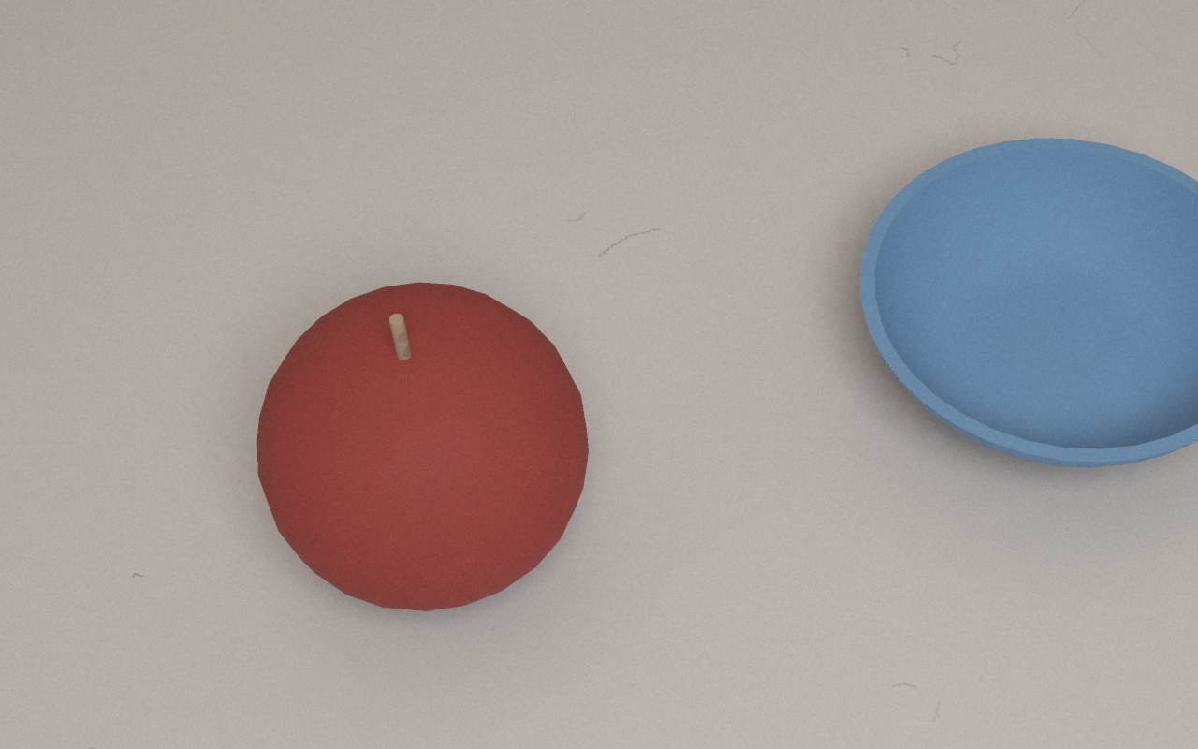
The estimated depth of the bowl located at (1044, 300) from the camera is 39.4 centimetres.
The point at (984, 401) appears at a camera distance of 37.9 centimetres.
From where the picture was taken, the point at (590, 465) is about 37.9 centimetres away.
